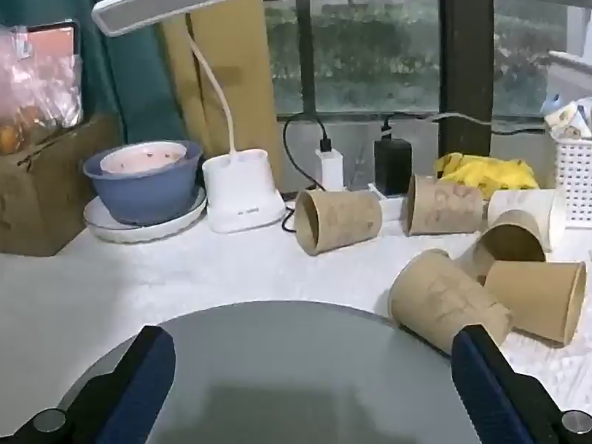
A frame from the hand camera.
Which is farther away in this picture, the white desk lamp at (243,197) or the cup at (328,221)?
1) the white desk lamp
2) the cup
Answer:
1
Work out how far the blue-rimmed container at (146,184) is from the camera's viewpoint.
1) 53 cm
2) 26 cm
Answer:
1
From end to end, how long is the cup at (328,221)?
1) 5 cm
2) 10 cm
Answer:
2
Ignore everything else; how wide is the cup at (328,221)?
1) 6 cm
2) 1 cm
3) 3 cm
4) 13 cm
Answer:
1
